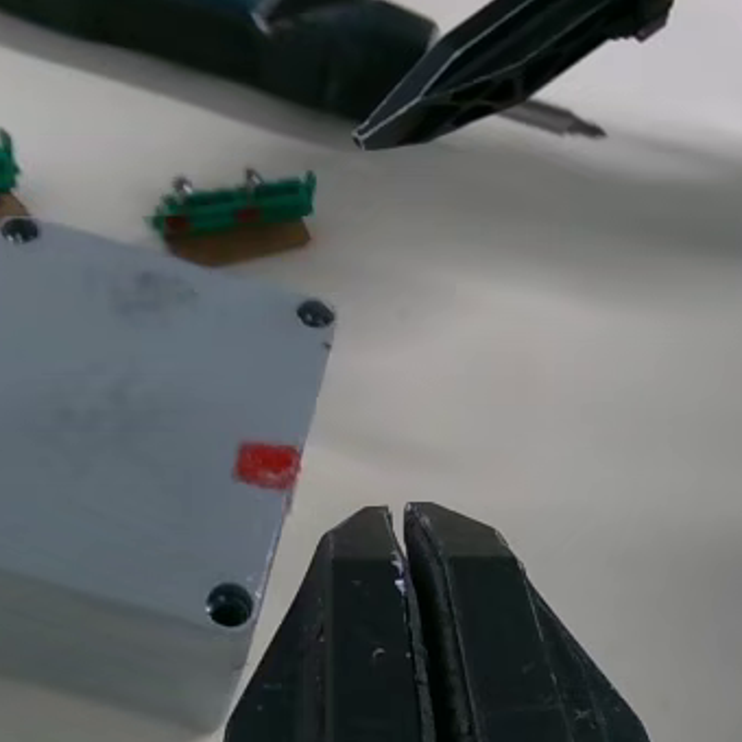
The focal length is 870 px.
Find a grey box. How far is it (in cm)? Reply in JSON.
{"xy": [57, 509], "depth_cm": 14.2}
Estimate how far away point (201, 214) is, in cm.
24.7
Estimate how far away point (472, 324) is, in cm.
25.0
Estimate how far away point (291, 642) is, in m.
0.072
